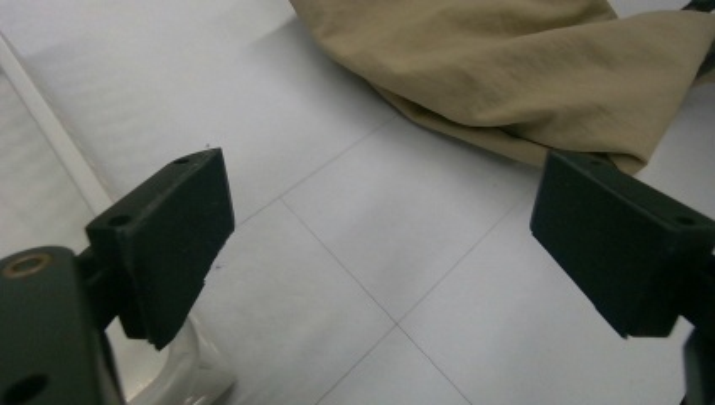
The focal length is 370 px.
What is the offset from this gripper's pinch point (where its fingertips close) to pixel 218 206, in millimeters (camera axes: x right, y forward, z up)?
(-40, -15, -6)

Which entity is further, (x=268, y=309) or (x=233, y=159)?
(x=233, y=159)

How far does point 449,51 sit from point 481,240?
0.369ft

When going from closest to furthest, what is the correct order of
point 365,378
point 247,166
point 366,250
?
point 365,378 → point 366,250 → point 247,166

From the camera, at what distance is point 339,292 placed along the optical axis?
179 mm

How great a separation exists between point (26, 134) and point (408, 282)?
239 millimetres

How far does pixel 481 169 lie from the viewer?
22.1 centimetres

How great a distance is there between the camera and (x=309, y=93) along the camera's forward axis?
246mm

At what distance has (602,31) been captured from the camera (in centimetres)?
20.5

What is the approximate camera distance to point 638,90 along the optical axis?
198 millimetres

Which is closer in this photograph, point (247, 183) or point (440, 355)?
point (440, 355)

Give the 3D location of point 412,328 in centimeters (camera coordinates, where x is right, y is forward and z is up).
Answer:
(2.6, 17.2, -5.9)

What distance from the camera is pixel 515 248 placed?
0.642 ft

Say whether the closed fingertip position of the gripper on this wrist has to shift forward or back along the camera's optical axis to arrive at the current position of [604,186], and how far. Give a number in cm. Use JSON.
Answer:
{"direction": "back", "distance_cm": 3.2}

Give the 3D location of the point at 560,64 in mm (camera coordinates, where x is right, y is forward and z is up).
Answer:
(114, 203, 77)

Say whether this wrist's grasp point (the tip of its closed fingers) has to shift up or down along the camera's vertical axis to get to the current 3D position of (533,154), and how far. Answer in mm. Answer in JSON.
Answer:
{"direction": "up", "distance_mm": 22}

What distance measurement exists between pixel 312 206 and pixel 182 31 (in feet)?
0.60

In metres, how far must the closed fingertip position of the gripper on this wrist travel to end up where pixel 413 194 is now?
0.11

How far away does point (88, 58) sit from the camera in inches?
9.97

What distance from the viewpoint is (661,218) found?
65 millimetres

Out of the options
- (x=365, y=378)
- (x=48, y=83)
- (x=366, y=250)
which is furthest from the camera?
(x=48, y=83)

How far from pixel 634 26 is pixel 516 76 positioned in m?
0.08

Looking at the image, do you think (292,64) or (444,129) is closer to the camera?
(444,129)

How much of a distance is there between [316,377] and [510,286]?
0.10 m

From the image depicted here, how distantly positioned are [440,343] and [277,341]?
7.5cm

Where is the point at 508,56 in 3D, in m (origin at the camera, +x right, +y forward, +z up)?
(0.084, 0.204, 0.082)

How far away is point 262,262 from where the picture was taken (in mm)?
185
